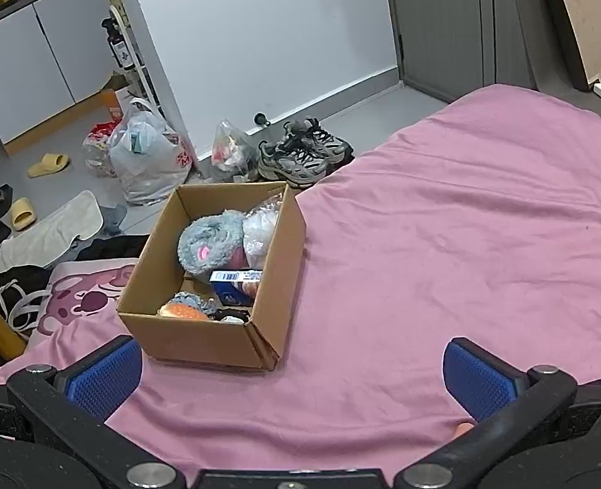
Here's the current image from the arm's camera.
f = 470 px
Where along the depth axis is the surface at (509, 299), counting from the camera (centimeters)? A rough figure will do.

44 centimeters.

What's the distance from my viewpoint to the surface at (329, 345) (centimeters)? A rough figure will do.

47 centimeters.

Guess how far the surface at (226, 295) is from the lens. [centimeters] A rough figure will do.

51 centimeters.

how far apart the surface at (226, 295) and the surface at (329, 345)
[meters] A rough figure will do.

0.13 meters.

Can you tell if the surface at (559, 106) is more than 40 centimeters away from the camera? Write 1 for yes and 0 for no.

1

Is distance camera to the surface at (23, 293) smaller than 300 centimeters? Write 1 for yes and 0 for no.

1

